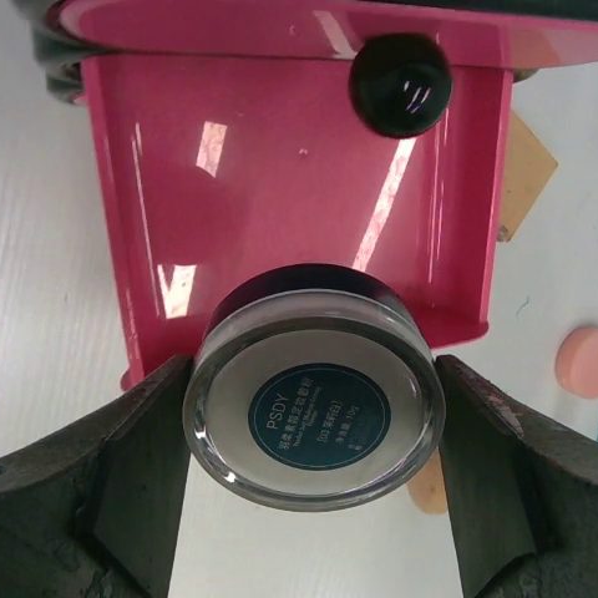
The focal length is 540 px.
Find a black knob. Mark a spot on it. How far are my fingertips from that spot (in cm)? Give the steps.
Where the fingertips would meet: pixel (316, 368), depth ≈ 14.9 cm
Black knob: pixel (401, 71), depth ≈ 14.9 cm
Ahead = object depth − fingertip depth = 14.9 − 14.9 = 0.0 cm
Right of the fingertips ≈ 2.4 cm
Down from the fingertips ≈ -8.2 cm
Distance = √(ahead² + right² + down²) = √(0.0² + 2.4² + (-8.2)²) = 8.5 cm
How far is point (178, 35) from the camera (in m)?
0.14
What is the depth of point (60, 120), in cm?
25.5
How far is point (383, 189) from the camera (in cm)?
25.8
